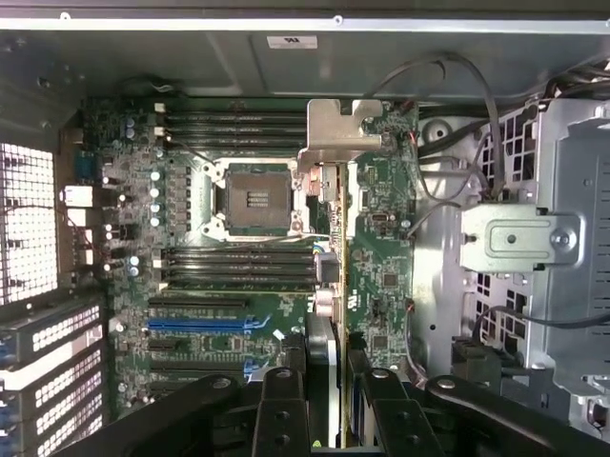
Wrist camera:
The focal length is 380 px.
Depth ordering question: the CPU socket at pixel [255, 199] in front of the spot at pixel [562, 248] relative to the camera? Yes or no?
no
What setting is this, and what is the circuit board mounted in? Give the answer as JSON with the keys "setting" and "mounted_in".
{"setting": "inside of a desktop computer", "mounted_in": "metal case"}
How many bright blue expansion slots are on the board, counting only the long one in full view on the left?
Just one
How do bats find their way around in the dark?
Most bats make high-pitched calls and listen for the echoes.
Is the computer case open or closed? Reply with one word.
Open
